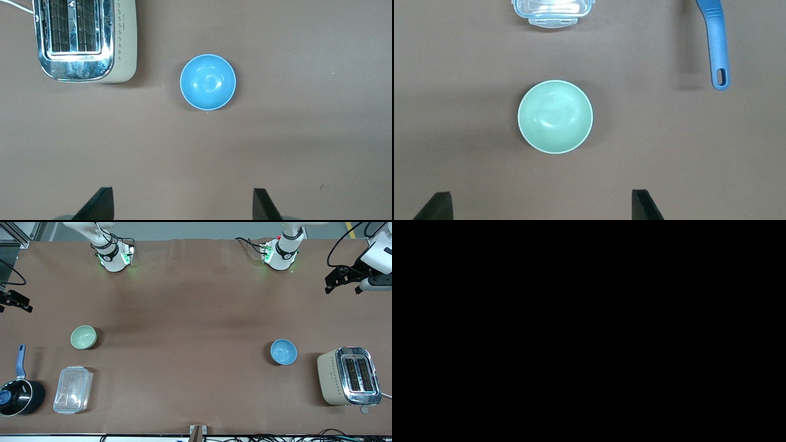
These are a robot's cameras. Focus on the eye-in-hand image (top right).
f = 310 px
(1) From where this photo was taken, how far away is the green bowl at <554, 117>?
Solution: Seen from the camera, the green bowl at <554, 117> lies at a depth of 60cm.
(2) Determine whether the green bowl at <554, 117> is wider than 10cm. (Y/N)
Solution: Y
